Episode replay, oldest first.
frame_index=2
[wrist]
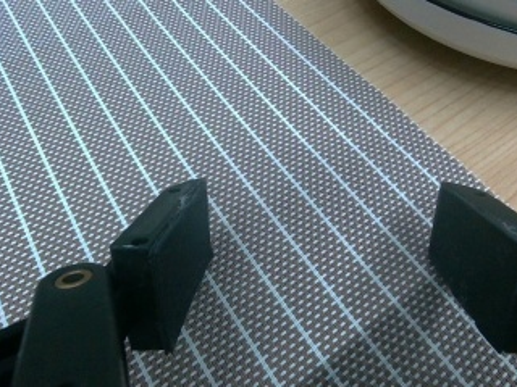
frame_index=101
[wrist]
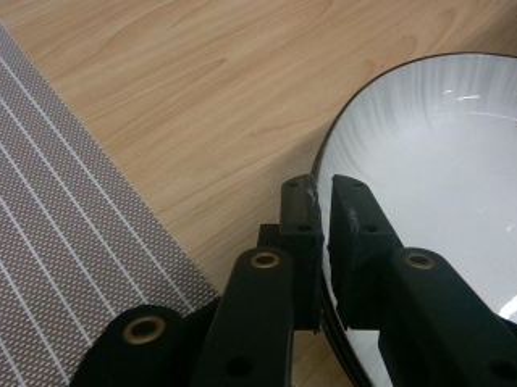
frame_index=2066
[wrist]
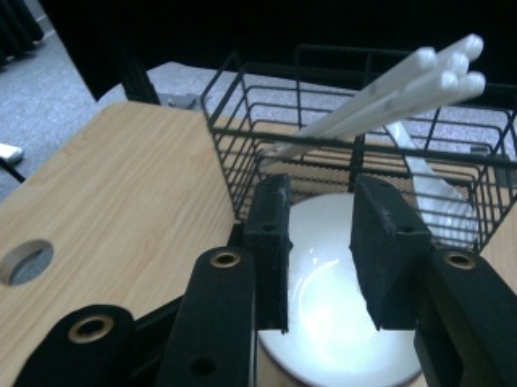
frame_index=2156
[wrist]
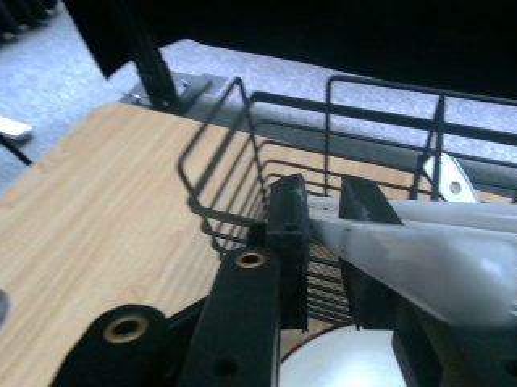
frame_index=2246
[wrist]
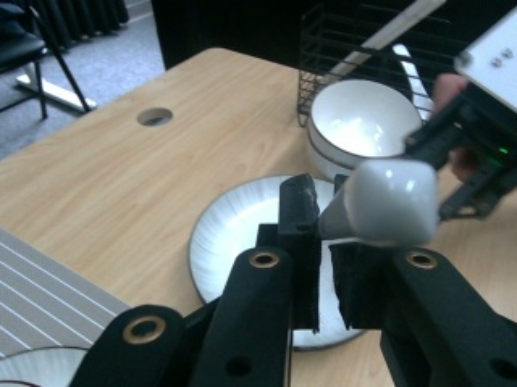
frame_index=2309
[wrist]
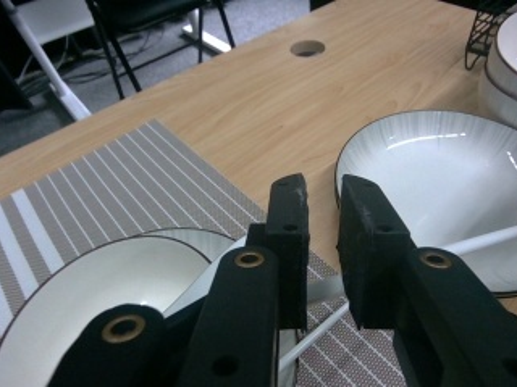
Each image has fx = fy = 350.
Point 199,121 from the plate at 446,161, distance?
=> 26.5 cm
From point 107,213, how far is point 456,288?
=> 32.5 cm
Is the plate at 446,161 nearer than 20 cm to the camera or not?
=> no
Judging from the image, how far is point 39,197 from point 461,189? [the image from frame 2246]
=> 41.6 cm
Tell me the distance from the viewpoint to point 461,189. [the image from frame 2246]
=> 22.2 cm
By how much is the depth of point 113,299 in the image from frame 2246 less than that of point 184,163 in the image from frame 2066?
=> 9.6 cm
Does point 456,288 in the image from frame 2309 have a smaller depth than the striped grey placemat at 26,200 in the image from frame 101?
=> yes
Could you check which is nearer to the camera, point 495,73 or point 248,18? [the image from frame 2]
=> point 495,73
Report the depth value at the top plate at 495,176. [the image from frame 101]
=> 16.5 cm
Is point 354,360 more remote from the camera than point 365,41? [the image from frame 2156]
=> no
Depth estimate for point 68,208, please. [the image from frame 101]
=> 17.6 cm
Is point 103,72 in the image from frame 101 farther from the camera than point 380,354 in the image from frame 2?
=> yes
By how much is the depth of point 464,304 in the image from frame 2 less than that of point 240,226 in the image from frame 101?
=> 9.5 cm
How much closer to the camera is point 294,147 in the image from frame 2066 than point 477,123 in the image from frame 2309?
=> 5.8 cm
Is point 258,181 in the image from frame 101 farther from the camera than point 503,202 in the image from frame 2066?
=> no
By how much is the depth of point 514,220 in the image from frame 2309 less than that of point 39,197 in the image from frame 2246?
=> 15.2 cm
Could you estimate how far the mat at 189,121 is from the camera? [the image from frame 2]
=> 13.1 cm
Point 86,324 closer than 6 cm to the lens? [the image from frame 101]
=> no
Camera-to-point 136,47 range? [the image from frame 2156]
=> 127.5 cm
